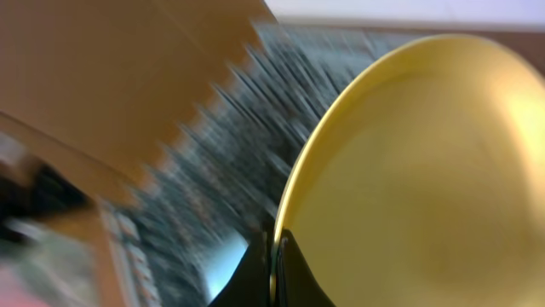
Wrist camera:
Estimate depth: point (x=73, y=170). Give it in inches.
About 26.6 in.

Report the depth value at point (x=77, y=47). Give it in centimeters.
Approximately 57.7 cm.

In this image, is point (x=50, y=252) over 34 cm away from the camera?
yep

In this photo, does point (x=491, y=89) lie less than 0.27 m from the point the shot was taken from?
yep

